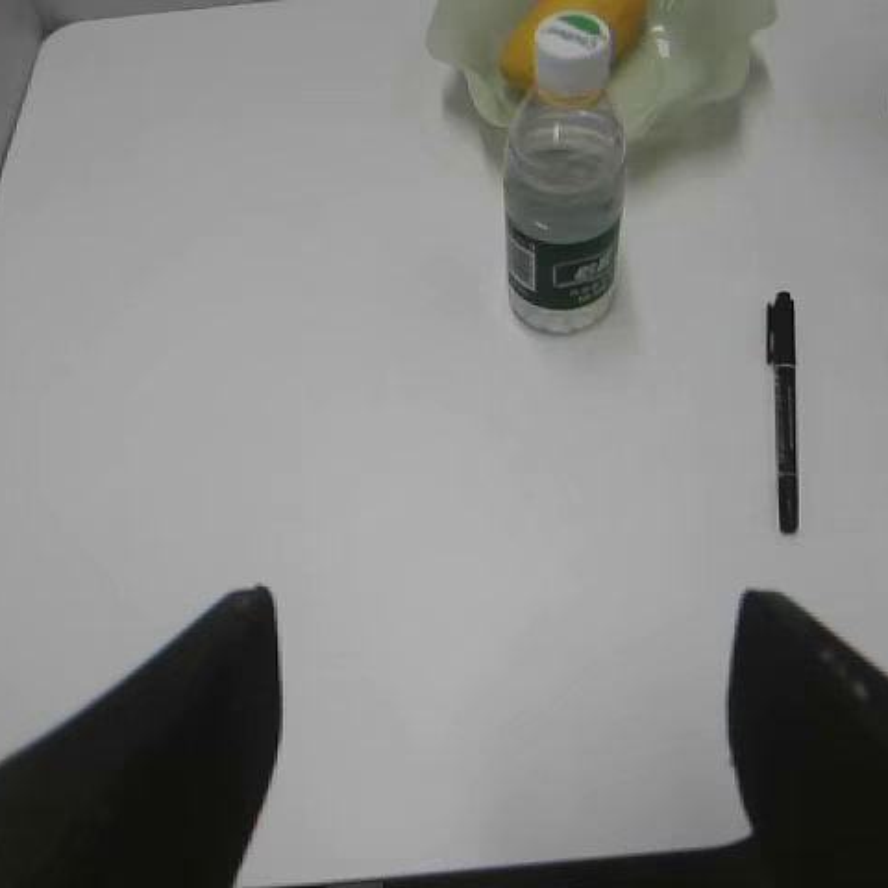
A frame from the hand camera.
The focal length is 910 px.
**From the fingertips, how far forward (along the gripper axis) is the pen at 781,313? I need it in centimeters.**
37.9 cm

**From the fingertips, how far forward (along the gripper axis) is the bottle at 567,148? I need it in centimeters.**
32.3 cm

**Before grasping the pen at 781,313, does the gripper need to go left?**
nope

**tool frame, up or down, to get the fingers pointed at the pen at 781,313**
down

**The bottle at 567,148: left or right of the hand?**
right

